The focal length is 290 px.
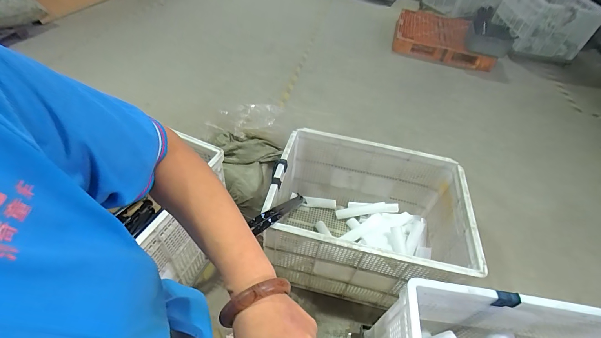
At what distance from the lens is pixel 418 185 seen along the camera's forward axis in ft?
5.197

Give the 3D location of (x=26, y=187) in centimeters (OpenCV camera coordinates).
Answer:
(-18.1, 1.2, 19.2)

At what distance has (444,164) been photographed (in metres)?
1.428

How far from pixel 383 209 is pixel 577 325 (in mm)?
907

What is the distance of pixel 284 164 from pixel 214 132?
1.921ft

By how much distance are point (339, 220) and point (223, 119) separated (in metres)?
0.944

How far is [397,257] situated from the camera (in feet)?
3.361

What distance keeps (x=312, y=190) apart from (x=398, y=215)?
20.40 inches

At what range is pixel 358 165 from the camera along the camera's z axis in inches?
60.32

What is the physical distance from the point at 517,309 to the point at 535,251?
52.66 inches

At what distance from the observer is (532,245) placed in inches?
76.04

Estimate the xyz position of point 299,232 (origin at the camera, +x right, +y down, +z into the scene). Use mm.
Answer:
(-2, 226, 1037)

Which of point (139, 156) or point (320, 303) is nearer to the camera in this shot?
point (139, 156)

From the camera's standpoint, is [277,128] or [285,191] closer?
[277,128]

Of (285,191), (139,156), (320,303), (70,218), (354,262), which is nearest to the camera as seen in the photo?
(70,218)

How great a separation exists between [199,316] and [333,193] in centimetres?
135.3

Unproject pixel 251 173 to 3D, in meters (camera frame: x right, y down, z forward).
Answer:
(-0.260, 0.024, 1.533)

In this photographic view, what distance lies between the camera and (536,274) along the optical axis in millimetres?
1739

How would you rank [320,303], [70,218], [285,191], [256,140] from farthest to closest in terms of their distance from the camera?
[285,191]
[256,140]
[320,303]
[70,218]

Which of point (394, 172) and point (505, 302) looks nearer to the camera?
point (505, 302)

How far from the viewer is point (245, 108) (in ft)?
5.498

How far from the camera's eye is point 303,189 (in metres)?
1.779

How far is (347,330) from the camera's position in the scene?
1.313 metres
